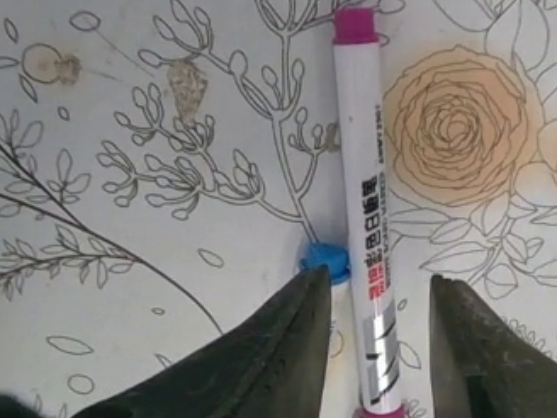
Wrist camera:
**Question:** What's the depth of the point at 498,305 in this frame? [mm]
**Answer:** 186 mm or so.

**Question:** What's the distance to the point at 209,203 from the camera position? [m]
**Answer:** Somewhere near 0.181 m.

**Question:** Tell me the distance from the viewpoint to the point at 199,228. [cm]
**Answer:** Approximately 18.3 cm.

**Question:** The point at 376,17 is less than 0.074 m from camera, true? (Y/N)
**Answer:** N

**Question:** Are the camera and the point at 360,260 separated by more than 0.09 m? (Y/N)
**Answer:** Y

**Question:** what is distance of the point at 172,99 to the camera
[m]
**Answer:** About 0.174 m from the camera.

